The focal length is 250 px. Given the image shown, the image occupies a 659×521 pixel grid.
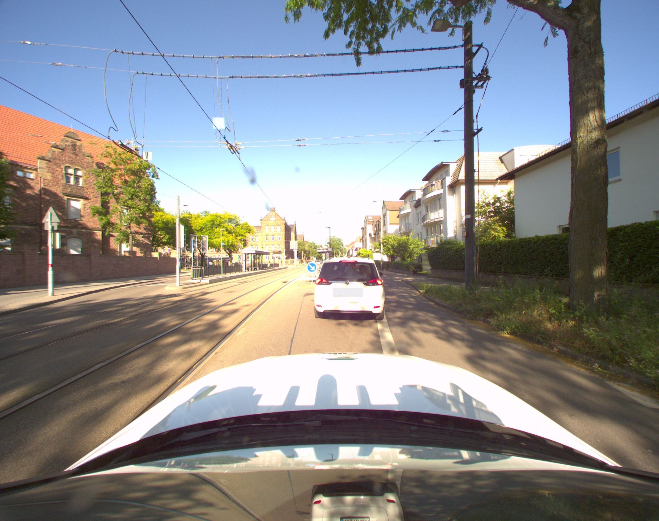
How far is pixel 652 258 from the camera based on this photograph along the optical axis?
612 centimetres

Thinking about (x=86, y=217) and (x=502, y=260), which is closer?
(x=502, y=260)

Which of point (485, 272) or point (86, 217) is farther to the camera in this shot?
point (86, 217)

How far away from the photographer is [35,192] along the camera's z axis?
28.3 meters

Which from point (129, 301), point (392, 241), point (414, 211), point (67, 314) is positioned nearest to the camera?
point (67, 314)

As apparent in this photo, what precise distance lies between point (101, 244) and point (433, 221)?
4278 cm

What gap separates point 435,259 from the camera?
18.1m

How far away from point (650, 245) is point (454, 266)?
31.1ft

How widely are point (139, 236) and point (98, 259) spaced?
1927 cm

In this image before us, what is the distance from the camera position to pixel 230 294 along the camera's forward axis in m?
11.8

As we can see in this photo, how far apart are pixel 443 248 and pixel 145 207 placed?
3523 cm

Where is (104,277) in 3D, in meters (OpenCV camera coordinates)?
(-20.02, 1.56, 21.54)

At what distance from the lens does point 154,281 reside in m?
20.5

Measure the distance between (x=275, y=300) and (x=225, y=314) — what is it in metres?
2.44

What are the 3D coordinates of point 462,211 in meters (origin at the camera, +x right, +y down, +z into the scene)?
(12.16, -4.45, 23.42)

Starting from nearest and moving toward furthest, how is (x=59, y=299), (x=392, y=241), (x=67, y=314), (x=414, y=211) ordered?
(x=67, y=314) < (x=59, y=299) < (x=392, y=241) < (x=414, y=211)

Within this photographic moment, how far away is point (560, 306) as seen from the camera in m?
4.80

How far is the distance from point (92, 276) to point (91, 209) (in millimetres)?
14370

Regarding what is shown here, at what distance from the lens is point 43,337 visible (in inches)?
213

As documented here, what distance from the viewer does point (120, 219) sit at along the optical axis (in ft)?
108

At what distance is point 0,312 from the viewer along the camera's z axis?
7.74 m

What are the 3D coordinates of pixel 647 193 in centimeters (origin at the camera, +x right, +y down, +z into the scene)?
(1269, -261, 999)

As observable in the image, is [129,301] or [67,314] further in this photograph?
[129,301]
